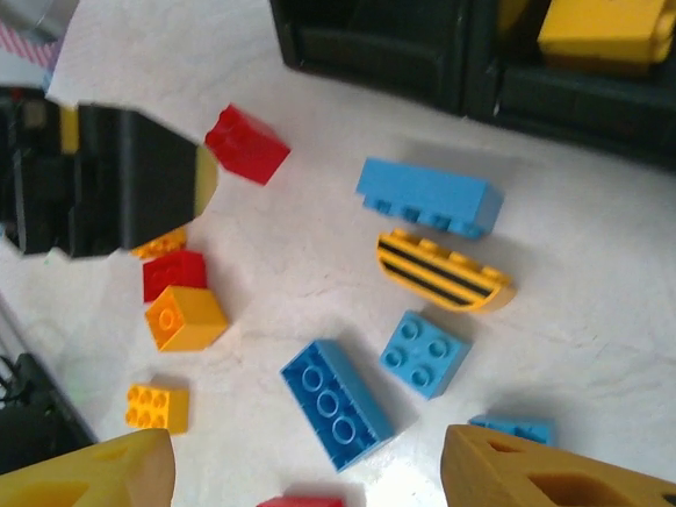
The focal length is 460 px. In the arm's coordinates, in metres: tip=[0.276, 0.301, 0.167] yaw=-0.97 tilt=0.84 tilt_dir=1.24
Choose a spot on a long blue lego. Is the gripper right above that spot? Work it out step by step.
Long blue lego: pixel (338, 402)
Going straight down, the gripper lands at: (484, 398)
Offset right in the picture: about -0.069 m
Offset up in the picture: about -0.002 m
Picture right, in the arm's axes = (cos(yaw), sin(yaw)) = (cos(-0.97), sin(-0.97)) = (0.565, -0.825)
Picture up, in the arm's axes = (-sin(yaw), cos(yaw)) = (0.825, 0.565)
Move = offset right * picture right + offset up * picture up = -0.069 * (0.565, -0.825) + (-0.002) * (0.825, 0.565) = (-0.041, 0.056) m
Goal = tip + move = (0.276, 0.301) + (-0.041, 0.056) = (0.235, 0.357) m
Distance to move = sqrt((-0.041)^2 + 0.056^2) = 0.069 m
Lined up (within 0.02 m)? 0.069 >= 0.02, so no
